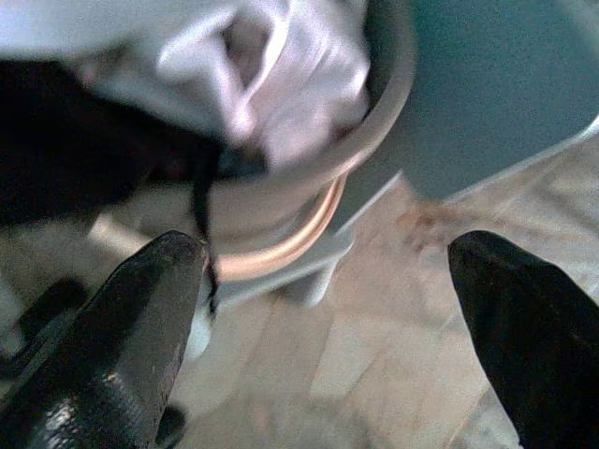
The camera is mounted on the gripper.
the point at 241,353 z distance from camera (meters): 0.701
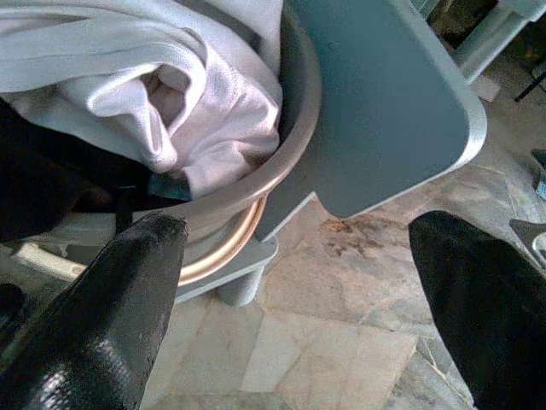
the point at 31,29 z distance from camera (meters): 0.171
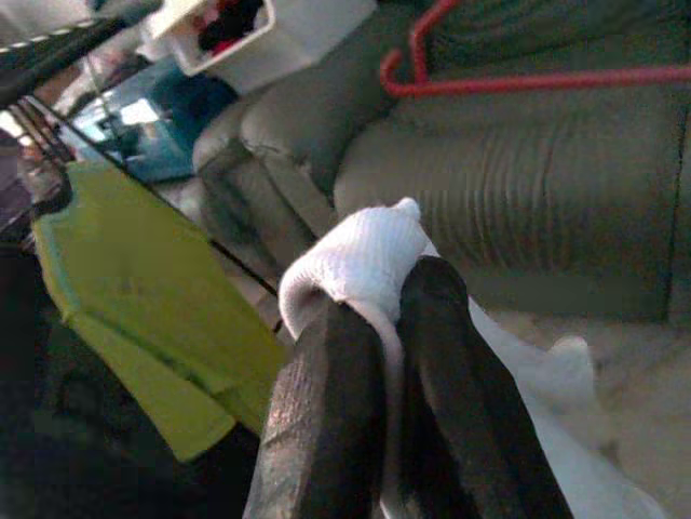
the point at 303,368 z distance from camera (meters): 0.064
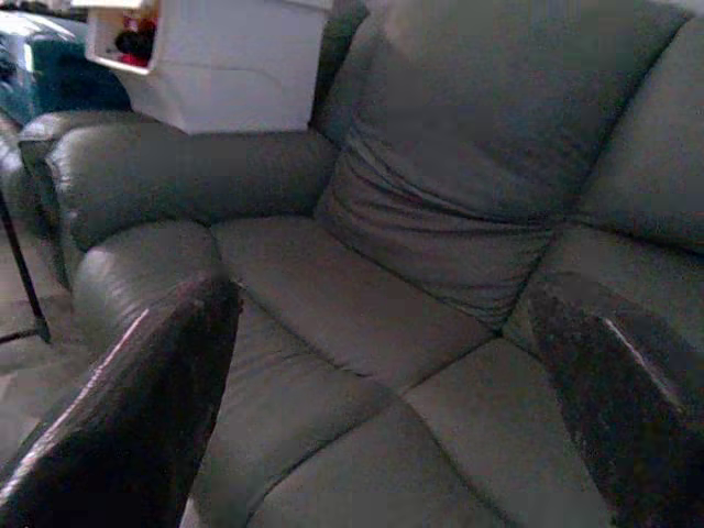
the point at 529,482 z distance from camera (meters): 0.505
